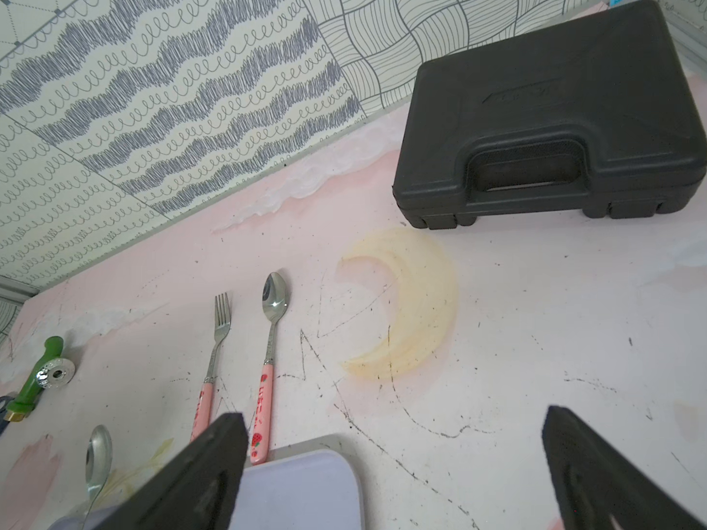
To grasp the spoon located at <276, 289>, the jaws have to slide left.
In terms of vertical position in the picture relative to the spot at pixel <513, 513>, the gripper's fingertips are further up.
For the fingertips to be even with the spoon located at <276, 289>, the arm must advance 25.2cm.
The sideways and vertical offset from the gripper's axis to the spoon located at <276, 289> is 13.4cm left and 12.5cm down.
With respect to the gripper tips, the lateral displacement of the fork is 21.9cm left.
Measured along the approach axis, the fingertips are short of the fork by 27.7cm.
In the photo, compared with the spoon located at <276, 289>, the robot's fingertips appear lower.
